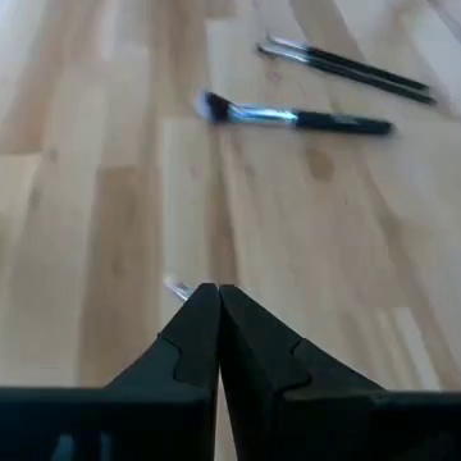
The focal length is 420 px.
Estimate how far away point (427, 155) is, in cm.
28.0
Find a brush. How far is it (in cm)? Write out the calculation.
Position in the image: (215, 108)
Edge pixels: (195, 104), (383, 135)
Apparent size = √((383 − 195)² + (135 − 104)²) = 191 px
Real size ≈ 13.9 cm
Distance from the camera = focal length × real size ÷ apparent size = 420 × 13.9 ÷ 191 = 30.6 cm
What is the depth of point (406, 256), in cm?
23.5
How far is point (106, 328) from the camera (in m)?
0.217
